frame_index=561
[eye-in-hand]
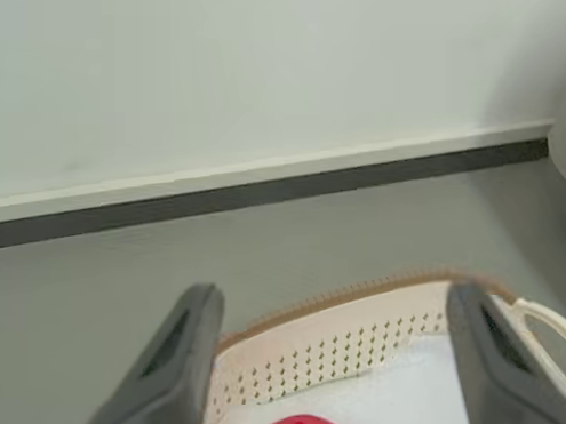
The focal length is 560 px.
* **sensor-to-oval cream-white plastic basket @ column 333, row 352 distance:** 486 millimeters
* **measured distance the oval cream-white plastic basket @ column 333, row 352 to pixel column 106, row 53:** 372 millimeters
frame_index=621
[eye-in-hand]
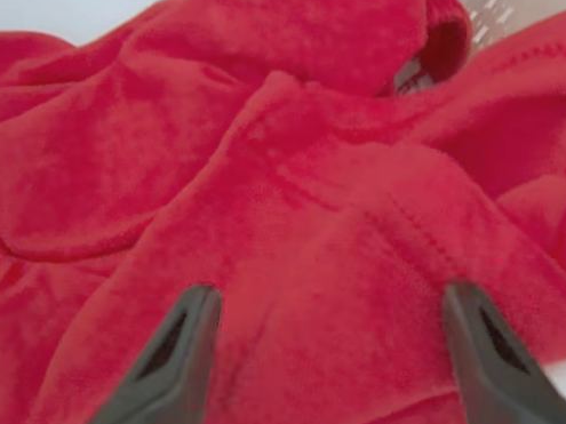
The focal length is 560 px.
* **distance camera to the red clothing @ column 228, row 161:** 127 millimeters
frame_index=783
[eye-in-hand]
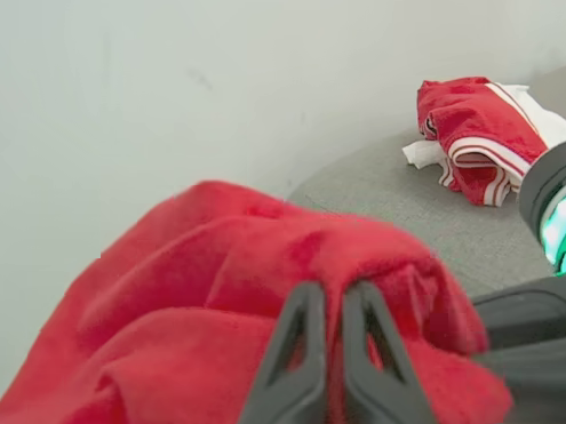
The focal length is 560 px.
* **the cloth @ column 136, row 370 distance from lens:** 111 millimeters
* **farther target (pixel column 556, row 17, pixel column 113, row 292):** Pixel column 556, row 17
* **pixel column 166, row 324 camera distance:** 116 millimeters
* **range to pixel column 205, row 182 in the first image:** 703 millimeters
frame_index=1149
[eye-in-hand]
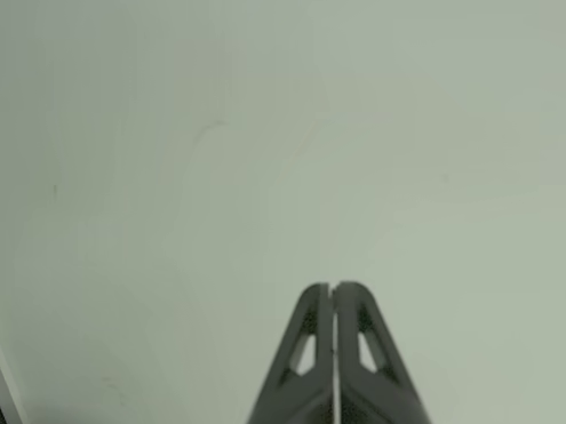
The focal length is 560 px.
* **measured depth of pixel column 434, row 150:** 566 millimeters
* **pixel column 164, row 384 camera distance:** 739 millimeters
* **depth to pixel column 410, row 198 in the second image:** 107 millimeters
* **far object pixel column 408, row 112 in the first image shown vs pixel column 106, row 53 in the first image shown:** Pixel column 408, row 112 in the first image shown
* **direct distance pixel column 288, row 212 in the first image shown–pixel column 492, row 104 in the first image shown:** 313 millimeters
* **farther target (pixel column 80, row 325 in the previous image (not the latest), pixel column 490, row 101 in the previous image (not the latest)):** Pixel column 490, row 101 in the previous image (not the latest)
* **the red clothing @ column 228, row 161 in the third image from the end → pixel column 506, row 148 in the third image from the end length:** 59 millimeters
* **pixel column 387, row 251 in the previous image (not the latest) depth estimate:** 112 millimeters
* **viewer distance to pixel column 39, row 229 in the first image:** 692 millimeters
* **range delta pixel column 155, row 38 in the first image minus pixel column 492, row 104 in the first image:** -169 millimeters
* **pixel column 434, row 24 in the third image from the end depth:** 161 millimeters
